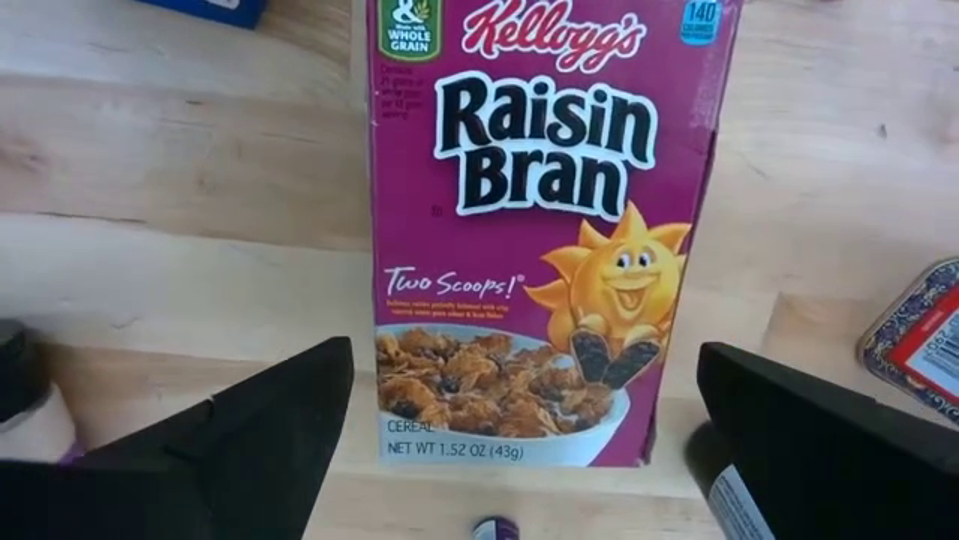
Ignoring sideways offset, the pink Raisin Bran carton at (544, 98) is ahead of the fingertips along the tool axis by 0.009 metres.
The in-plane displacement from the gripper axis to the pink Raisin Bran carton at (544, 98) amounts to 0.002 metres right and 0.055 metres up.
